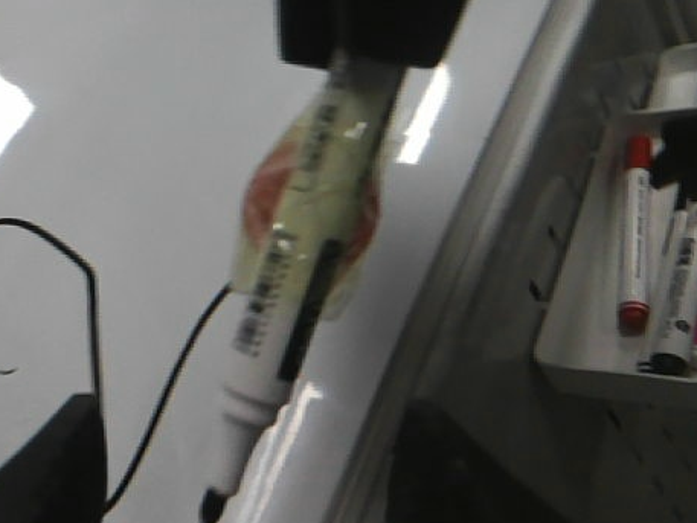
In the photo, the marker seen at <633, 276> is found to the right of the gripper.
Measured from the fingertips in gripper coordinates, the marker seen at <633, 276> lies 8.3 inches right, 3.6 inches down and 10.8 inches forward.
